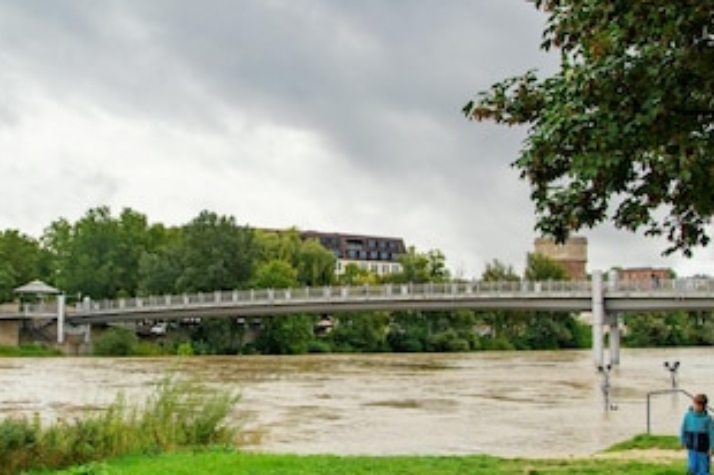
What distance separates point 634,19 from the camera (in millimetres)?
7723

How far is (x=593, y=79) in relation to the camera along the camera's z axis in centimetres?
841

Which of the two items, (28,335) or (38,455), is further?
(28,335)

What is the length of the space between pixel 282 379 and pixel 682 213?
35803 millimetres

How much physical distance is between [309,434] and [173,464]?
8.86 metres

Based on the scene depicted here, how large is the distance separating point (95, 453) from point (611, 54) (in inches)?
352

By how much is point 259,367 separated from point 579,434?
34702mm

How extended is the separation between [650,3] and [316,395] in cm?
2838

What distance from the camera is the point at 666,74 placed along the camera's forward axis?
7.98 m

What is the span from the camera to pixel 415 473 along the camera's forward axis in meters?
12.6

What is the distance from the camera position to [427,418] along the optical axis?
26.3m

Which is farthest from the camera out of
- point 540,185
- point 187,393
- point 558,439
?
point 558,439

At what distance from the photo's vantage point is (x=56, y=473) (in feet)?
41.2

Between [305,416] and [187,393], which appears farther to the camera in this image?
[305,416]

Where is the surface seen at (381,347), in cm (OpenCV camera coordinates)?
(163, 773, 7925)

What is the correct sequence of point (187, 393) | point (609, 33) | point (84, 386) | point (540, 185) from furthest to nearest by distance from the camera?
point (84, 386) > point (187, 393) > point (540, 185) > point (609, 33)

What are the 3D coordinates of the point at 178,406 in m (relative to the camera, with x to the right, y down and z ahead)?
(-2.70, 2.56, 16.63)

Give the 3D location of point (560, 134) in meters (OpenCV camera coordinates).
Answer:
(1.53, -0.78, 8.59)

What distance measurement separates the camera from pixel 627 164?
28.1 feet

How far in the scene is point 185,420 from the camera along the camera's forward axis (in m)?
16.4

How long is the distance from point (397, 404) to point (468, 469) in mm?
18079

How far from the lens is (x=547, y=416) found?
27541 mm

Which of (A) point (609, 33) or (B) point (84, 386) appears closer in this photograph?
(A) point (609, 33)
